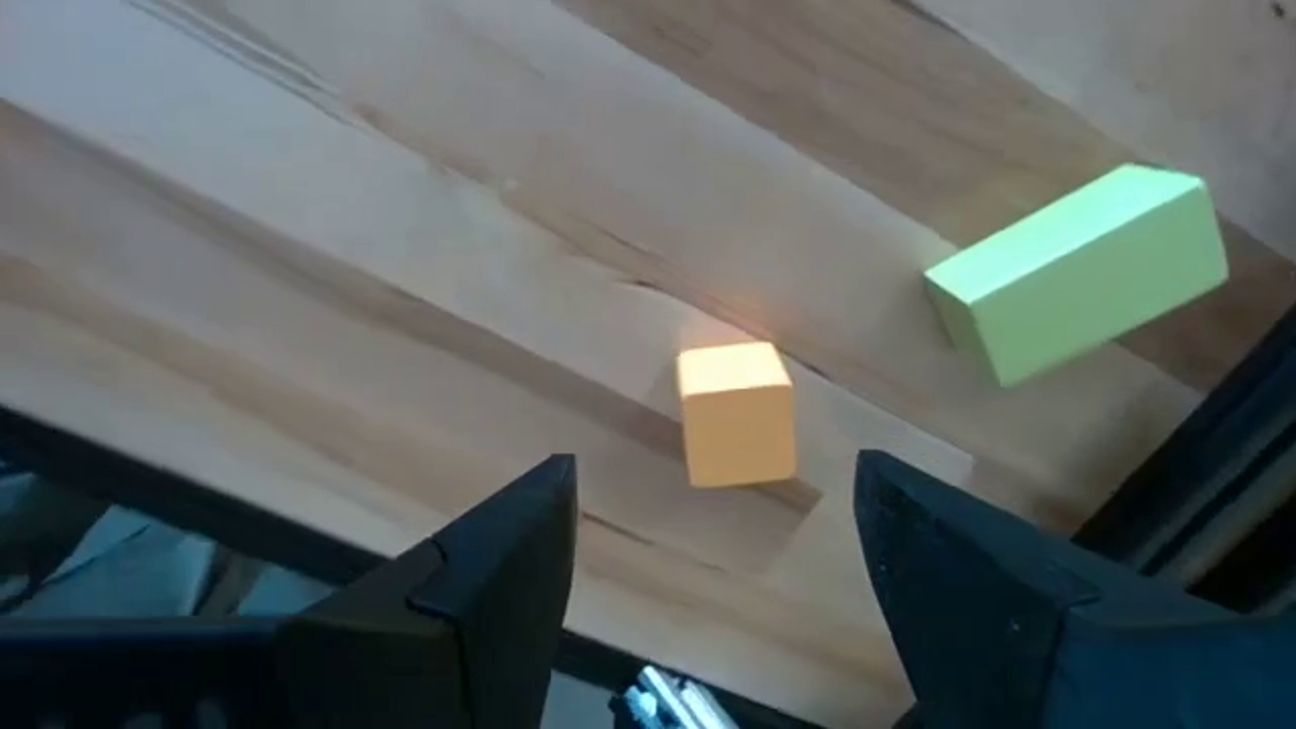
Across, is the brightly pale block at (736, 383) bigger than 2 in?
No.

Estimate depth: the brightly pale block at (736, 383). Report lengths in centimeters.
17.4 cm.

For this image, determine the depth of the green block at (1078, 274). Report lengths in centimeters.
16.2 cm.

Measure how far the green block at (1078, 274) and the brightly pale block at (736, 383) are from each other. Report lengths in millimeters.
89 mm.

